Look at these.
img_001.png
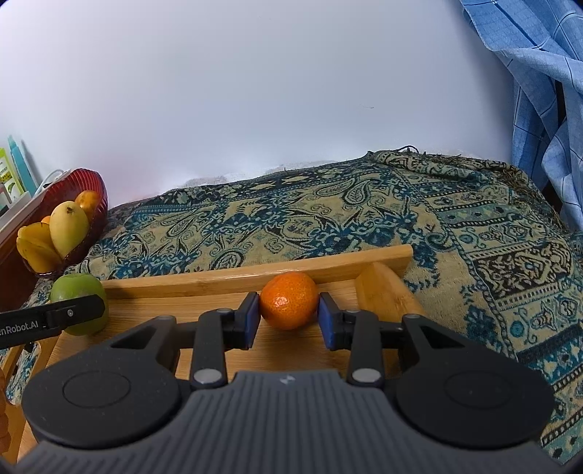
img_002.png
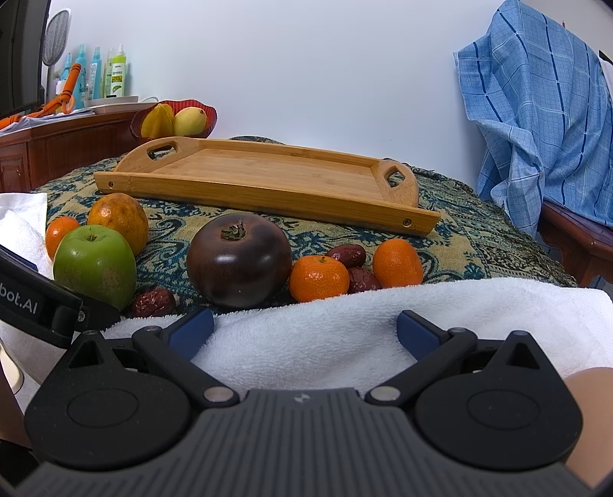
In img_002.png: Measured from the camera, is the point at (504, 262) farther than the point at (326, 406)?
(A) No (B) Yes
(B)
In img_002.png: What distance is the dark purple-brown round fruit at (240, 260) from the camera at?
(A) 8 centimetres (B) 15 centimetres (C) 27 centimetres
(B)
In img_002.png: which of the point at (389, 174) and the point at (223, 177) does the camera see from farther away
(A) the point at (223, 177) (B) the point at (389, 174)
(B)
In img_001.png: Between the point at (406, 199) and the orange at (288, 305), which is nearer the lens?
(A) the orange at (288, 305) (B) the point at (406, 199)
(A)
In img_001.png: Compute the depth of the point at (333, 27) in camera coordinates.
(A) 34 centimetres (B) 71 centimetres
(A)
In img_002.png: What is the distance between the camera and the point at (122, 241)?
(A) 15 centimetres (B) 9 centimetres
(A)
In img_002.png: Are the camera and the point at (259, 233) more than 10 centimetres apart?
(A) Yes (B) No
(A)
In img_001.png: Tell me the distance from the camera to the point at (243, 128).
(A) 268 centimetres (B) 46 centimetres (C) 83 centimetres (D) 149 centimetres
(B)
